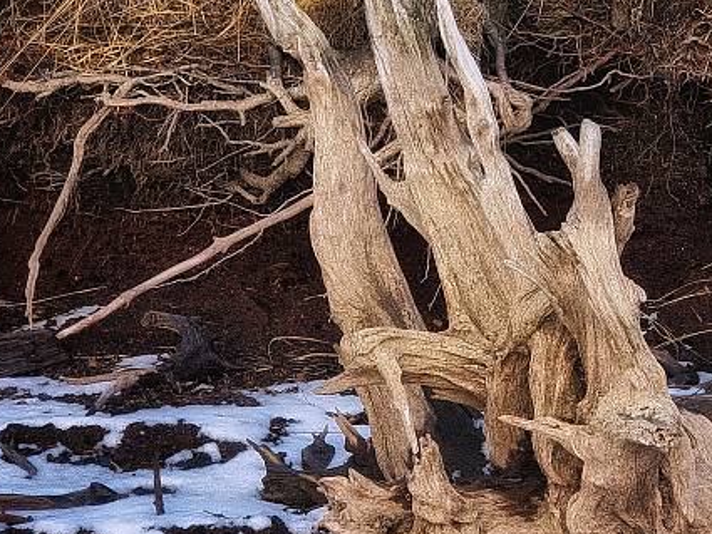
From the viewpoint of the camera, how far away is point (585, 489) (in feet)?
10.2

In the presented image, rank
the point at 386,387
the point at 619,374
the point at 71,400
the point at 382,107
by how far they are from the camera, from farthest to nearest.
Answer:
the point at 382,107 > the point at 71,400 > the point at 386,387 > the point at 619,374

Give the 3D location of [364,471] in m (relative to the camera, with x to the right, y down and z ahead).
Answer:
(0.03, 0.65, 4.12)

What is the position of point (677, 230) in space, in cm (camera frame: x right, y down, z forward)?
(156, -18, 614)

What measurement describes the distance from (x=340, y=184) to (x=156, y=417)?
54.8 inches

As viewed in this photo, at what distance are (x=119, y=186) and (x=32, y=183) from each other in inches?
16.6

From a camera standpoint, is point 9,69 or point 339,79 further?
point 9,69

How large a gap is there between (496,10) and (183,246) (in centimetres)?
190

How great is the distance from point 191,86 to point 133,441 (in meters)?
2.17

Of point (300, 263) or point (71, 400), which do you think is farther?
point (300, 263)

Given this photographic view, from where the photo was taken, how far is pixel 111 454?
4.54 m

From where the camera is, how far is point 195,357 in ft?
17.7

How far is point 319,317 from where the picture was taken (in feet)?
19.5

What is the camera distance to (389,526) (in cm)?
337

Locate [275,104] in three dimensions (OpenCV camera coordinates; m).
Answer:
(-0.38, -0.77, 6.15)

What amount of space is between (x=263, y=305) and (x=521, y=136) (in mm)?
1479

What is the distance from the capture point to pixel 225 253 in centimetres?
625

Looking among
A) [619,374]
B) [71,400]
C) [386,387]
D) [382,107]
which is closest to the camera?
[619,374]

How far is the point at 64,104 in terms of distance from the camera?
21.1 feet

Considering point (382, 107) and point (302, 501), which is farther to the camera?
point (382, 107)

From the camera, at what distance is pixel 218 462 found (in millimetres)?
4480

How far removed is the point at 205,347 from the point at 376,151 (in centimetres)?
119

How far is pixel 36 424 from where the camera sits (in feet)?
15.7
